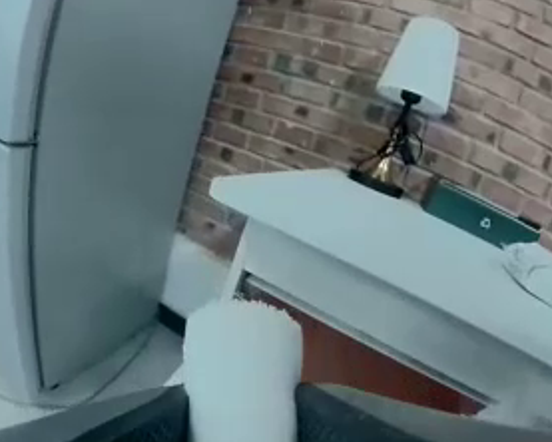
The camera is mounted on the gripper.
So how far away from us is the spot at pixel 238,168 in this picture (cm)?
Around 93.1 cm.

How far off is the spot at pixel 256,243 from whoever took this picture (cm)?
30.3 cm, roughly.

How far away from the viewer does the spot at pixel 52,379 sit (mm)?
Roughly 611 mm.

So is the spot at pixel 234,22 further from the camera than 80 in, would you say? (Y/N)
N

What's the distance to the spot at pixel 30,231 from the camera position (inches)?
It's about 17.5 in away.

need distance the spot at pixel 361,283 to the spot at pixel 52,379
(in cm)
83.8 cm or so.

